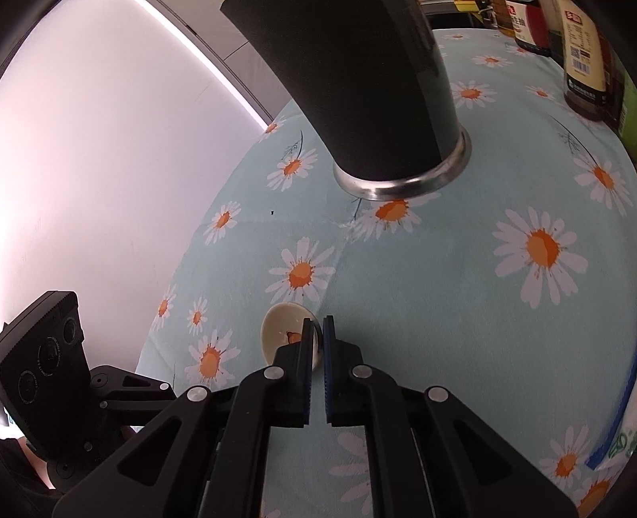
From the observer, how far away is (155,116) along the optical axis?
95.6cm

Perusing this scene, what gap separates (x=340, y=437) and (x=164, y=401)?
115mm

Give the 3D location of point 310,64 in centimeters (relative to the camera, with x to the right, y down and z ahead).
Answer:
(-0.4, -9.8, 9.5)

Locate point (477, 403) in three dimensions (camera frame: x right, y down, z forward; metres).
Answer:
(0.072, 0.064, 0.079)

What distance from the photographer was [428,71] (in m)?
0.093

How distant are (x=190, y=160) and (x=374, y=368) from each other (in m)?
1.497

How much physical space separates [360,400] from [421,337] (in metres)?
0.055

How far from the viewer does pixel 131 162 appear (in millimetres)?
930

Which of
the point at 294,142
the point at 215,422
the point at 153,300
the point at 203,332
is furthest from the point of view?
the point at 153,300

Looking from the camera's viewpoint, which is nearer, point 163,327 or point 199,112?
point 163,327

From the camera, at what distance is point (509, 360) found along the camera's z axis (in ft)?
0.262

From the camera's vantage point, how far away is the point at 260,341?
0.158 m

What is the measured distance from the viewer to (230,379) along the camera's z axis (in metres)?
0.154

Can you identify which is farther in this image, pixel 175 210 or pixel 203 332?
pixel 175 210

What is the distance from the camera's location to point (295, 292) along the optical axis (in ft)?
0.536

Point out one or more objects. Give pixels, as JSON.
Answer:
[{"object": "wall", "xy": [99, 159]}]

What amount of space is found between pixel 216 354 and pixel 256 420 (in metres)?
0.138

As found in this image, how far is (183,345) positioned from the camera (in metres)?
0.200
